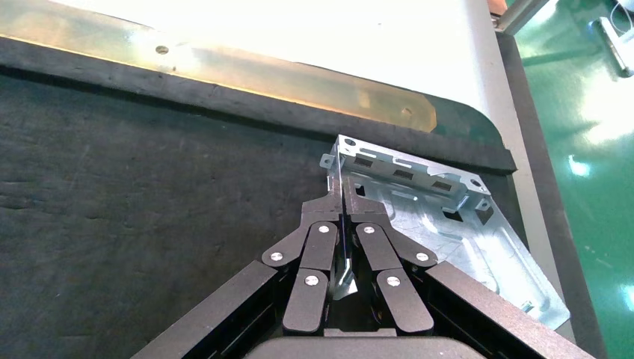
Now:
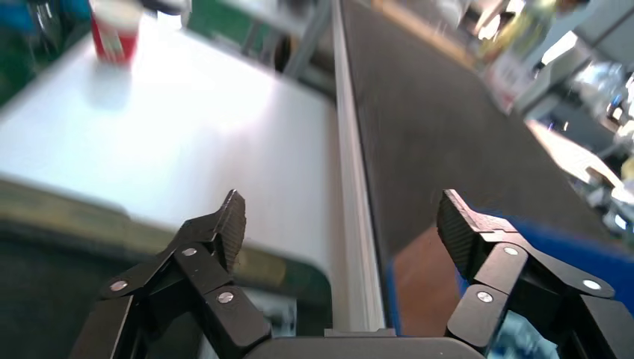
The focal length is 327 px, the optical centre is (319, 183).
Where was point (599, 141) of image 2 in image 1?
out of view
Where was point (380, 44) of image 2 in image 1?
out of view
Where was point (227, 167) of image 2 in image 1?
out of view
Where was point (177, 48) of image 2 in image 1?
out of view
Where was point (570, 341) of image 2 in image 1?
on the gripper
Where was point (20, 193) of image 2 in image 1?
out of view
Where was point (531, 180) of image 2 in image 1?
out of view
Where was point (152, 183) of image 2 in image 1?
out of view
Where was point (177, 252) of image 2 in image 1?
on the gripper
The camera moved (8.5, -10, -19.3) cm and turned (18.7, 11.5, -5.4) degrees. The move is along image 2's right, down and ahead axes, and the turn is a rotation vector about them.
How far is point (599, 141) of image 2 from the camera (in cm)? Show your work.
In image 1: out of view, so can't triangulate
Depth ≈ 260.5 cm
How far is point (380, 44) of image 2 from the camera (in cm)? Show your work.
In image 1: out of view, so can't triangulate
Depth ≈ 73.9 cm
